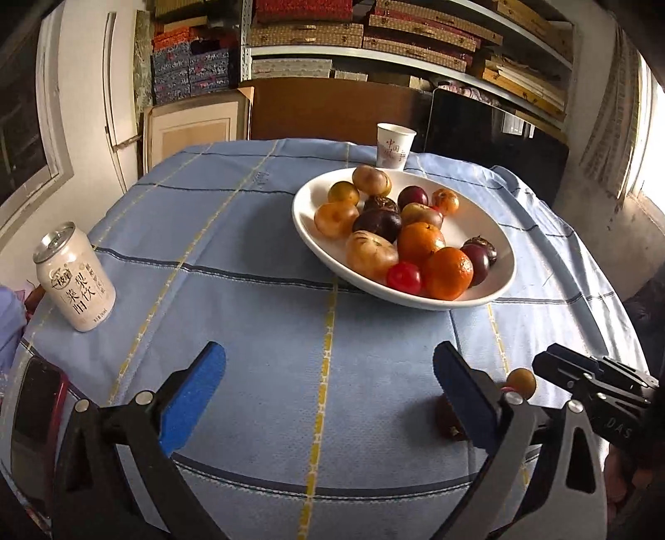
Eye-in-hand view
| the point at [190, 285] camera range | 0.213 m |
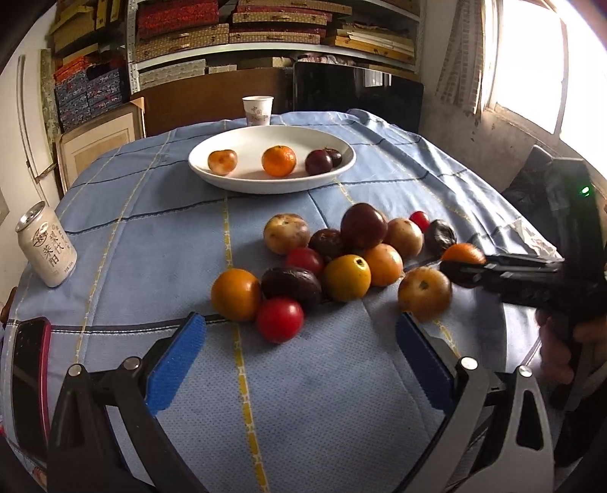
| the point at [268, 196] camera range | 0.289 m |
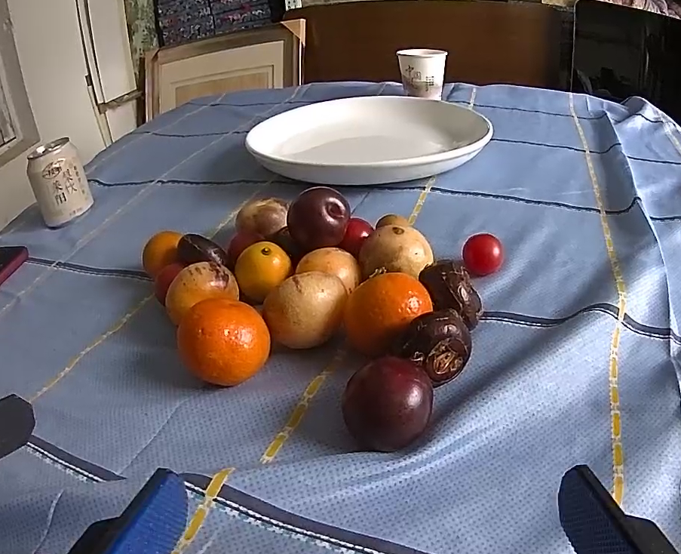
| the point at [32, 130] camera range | 1.267 m |
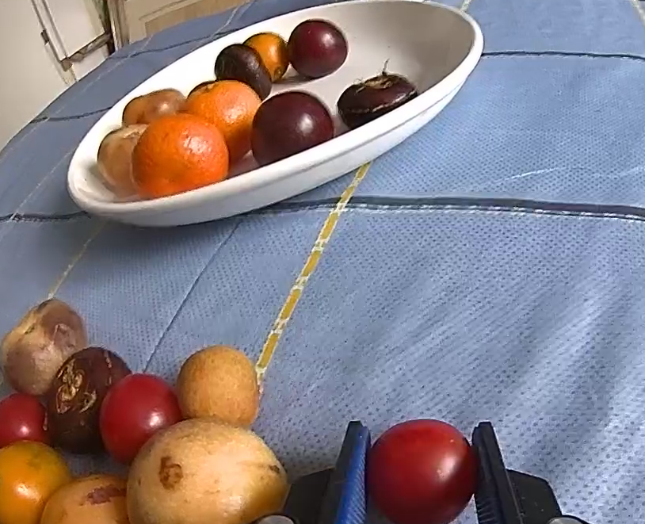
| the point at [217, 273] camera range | 0.208 m |
